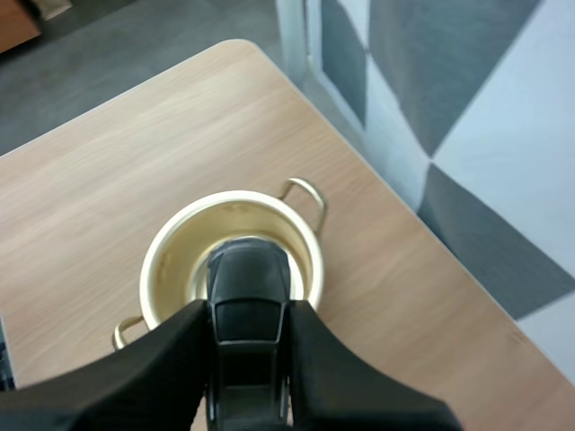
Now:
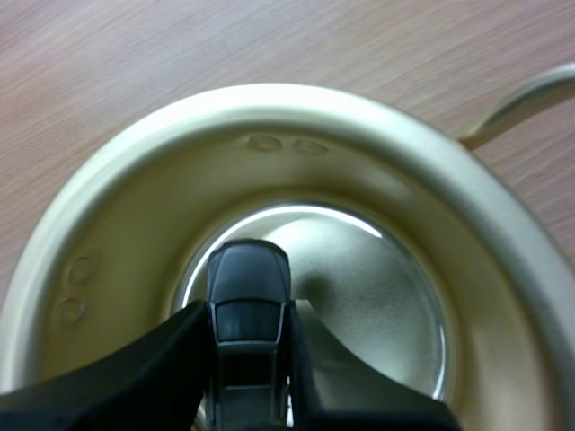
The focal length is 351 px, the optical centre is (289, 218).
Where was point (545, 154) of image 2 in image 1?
[346, 205]
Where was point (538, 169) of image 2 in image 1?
[345, 210]
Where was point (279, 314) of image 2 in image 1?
on the gripper
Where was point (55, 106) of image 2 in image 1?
[144, 212]
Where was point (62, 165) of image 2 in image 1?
[148, 238]
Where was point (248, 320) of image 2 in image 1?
moved
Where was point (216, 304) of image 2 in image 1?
on the gripper
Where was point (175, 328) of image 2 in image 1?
on the gripper
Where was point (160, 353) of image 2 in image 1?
on the gripper
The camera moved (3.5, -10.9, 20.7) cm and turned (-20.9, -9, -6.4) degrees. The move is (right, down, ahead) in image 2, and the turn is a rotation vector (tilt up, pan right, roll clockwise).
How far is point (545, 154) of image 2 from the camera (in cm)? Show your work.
Same point in image 1: (346, 205)
Lens distortion: small
Without the rotation = (346, 205) rotated by (20.9, 9, 6.4) degrees = (422, 76)
Shift in x = 422 - 545 = -123 px
Pixels from centre = 422 - 289 = 133 px
Depth = (focal length · move right - pixels from centre · move ahead) / shift = (351 · 3.5 - 133 · 20.7) / (-123) = (1228.5 - 2753.1) / (-123) = -1524.6 / (-123) = 12.4 cm
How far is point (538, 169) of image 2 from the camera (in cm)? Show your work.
Same point in image 1: (345, 210)
Lens distortion: small
Without the rotation = (345, 210) rotated by (20.9, 9, 6.4) degrees = (419, 82)
Shift in x = 419 - 538 = -119 px
Pixels from centre = 419 - 289 = 130 px
Depth = (focal length · move right - pixels from centre · move ahead) / shift = (351 · 3.5 - 130 · 20.7) / (-119) = (1228.5 - 2691) / (-119) = -1462.5 / (-119) = 12.3 cm
